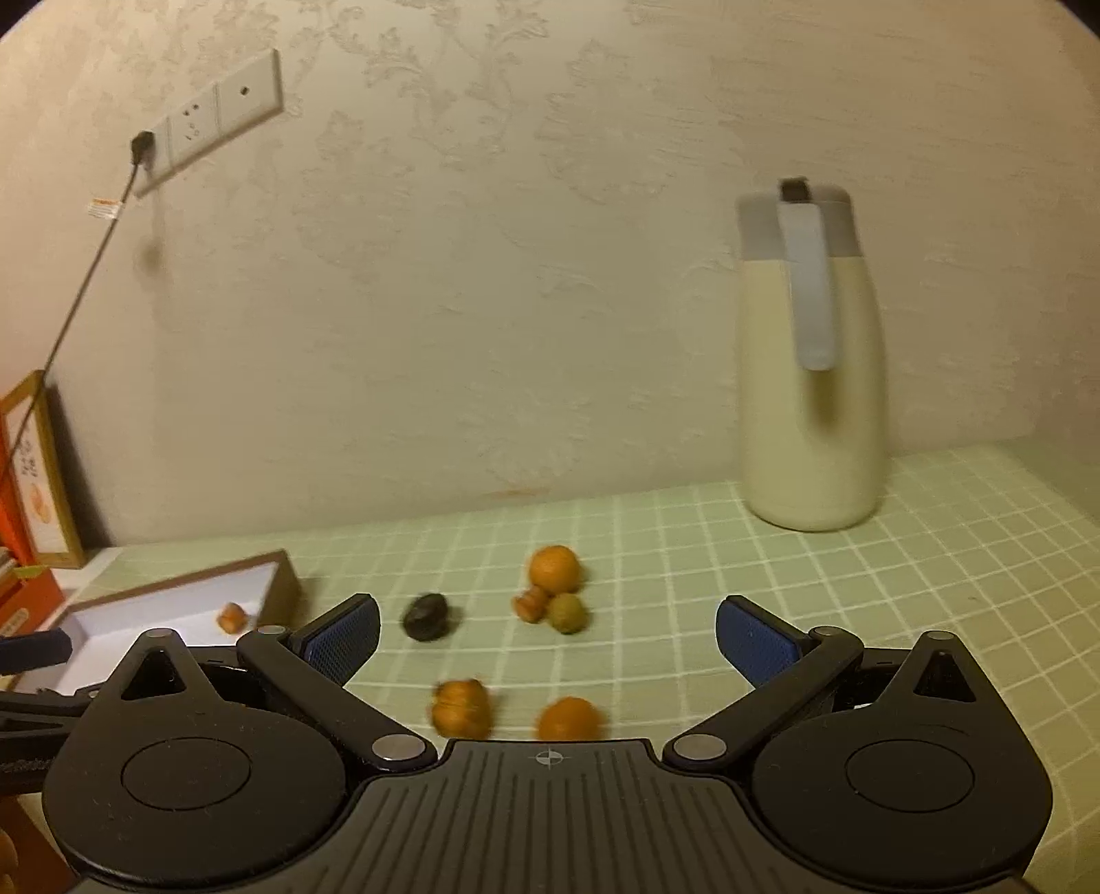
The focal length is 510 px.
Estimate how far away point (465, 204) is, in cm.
43.0
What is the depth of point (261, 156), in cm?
41.4
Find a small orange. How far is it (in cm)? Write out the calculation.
Position in the image: (555, 566)
Edge pixels: (529, 570), (581, 570)
Span in pixels = 581 - 529 = 52 px
Physical span ≈ 3.7 cm
Distance = focal length * physical span / span in pixels = 510 * 3.7 / 52 = 36.3 cm
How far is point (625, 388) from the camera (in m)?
0.49
